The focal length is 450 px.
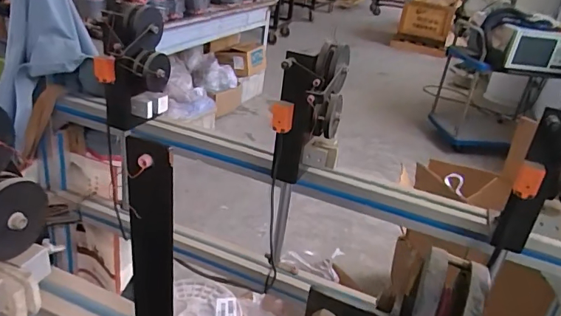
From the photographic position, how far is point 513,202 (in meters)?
0.499

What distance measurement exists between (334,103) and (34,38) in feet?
1.686

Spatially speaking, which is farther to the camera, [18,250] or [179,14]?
[179,14]

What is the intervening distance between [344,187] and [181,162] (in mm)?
1975

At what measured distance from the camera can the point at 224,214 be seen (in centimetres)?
229.8

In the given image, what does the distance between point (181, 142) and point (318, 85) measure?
0.276 metres

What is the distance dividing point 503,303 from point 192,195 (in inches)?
67.41

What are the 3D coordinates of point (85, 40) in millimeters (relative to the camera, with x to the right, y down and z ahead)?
(-326, -196, 747)

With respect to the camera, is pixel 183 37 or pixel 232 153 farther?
pixel 183 37

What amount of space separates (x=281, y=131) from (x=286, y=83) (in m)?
0.058

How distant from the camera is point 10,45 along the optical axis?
2.362 ft

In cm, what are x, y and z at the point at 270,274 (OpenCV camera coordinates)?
(-1.6, 19.0, 73.0)

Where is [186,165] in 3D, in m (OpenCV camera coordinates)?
(-0.531, 0.040, 2.518)

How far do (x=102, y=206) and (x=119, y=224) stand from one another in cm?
5.6

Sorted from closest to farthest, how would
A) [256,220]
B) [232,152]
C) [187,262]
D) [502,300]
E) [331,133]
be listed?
[331,133], [232,152], [187,262], [502,300], [256,220]

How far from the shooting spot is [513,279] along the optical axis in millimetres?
888

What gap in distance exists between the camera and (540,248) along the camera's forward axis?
51.9cm

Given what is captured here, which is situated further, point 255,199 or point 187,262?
point 255,199

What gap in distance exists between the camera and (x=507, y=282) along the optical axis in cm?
88.9

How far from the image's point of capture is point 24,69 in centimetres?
69.8

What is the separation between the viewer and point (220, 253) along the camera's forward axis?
2.493ft

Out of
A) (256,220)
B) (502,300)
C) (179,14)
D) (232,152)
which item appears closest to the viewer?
(232,152)

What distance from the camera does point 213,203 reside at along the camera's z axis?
2337mm
